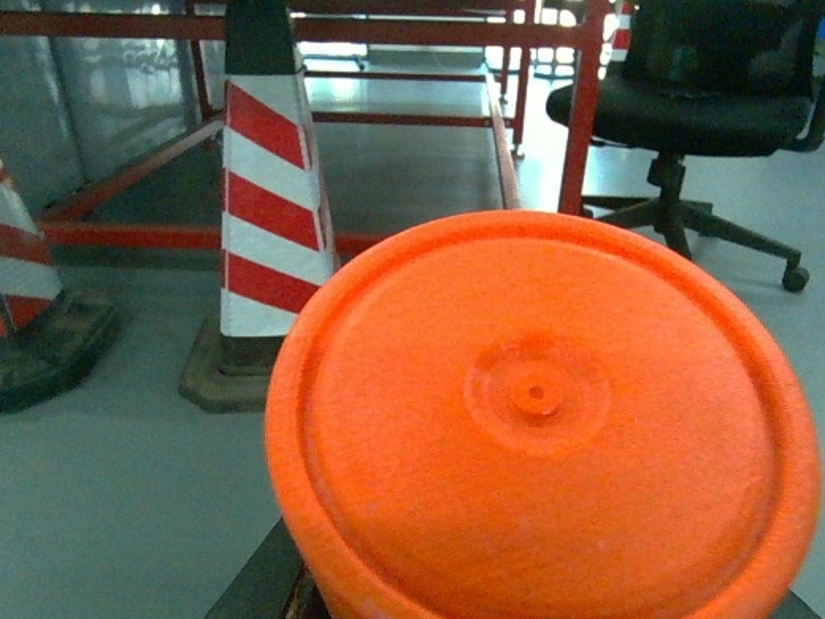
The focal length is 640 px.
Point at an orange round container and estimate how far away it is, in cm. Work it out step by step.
Location: (544, 456)
Endpoints: (309, 572), (773, 340)
Span in pixels = √((773 - 309)² + (572 - 340)²) = 519 px
Physical span ≈ 5.1 cm
Depth = focal length × physical span / span in pixels = 640 × 5.1 / 519 = 6.3 cm
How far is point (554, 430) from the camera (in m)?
0.062
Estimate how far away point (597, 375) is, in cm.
6.3
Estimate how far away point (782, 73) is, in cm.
141.6
